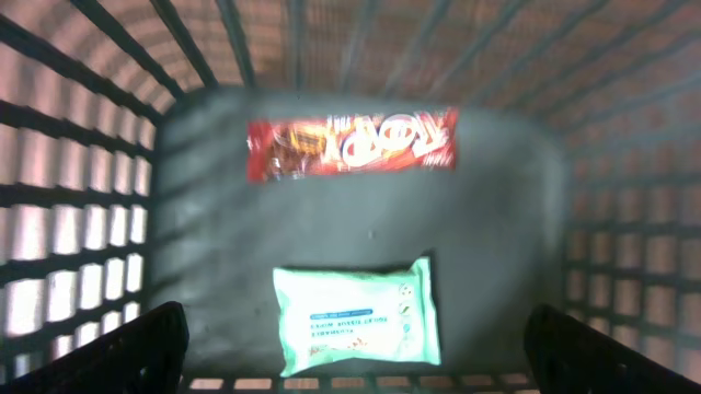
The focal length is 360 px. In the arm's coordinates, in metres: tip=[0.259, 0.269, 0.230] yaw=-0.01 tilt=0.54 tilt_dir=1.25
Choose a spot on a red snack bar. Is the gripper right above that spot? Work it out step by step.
Red snack bar: pixel (351, 148)
Where the gripper would land: (306, 249)
Error right in the picture ≈ 0.034 m
Error up in the picture ≈ 0.084 m
Picture right, in the arm's axes = (cos(yaw), sin(yaw)) = (cos(-0.01), sin(-0.01)) = (1.000, -0.010)
Picture up, in the arm's axes = (-sin(yaw), cos(yaw)) = (0.010, 1.000)
Move = error right * picture right + error up * picture up = 0.034 * (1.000, -0.010) + 0.084 * (0.010, 1.000) = (0.035, 0.084) m
New position = tip + move = (0.259, 0.269) + (0.035, 0.084) = (0.294, 0.353) m
Length of the move = sqrt(0.035^2 + 0.084^2) = 0.091 m
Lined up (within 0.02 m)? 0.091 >= 0.02, so no
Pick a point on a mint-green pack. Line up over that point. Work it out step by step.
Mint-green pack: pixel (356, 317)
Where the gripper would land: (306, 249)
Error right in the picture ≈ 0.040 m
Error up in the picture ≈ -0.052 m
Picture right, in the arm's axes = (cos(yaw), sin(yaw)) = (cos(-0.01), sin(-0.01)) = (1.000, -0.010)
Picture up, in the arm's axes = (-sin(yaw), cos(yaw)) = (0.010, 1.000)
Move = error right * picture right + error up * picture up = 0.040 * (1.000, -0.010) + (-0.052) * (0.010, 1.000) = (0.039, -0.052) m
New position = tip + move = (0.259, 0.269) + (0.039, -0.052) = (0.298, 0.217) m
Length of the move = sqrt(0.039^2 + (-0.052)^2) = 0.065 m
Lined up to begin with (within 0.02 m)? 0.065 >= 0.02, so no
